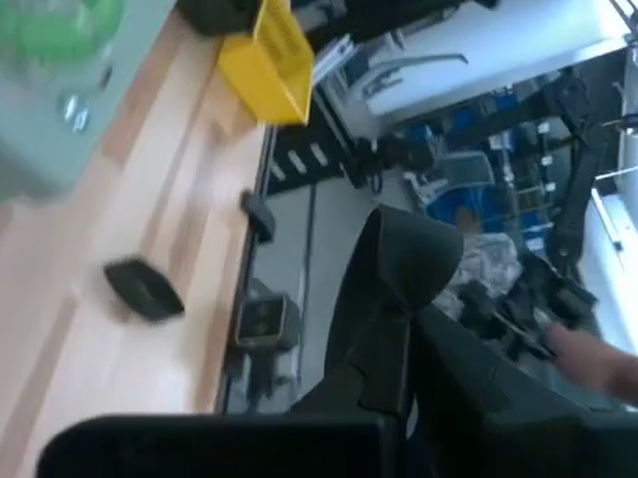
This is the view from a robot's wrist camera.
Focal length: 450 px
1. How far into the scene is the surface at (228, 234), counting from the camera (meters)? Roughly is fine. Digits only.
0.43
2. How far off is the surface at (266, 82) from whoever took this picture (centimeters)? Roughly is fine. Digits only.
49
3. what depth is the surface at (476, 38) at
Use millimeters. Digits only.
3591
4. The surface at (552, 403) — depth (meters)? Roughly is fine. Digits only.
0.06
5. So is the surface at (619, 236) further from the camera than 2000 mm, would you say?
Yes
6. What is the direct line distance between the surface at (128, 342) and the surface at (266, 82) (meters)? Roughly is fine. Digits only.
0.31
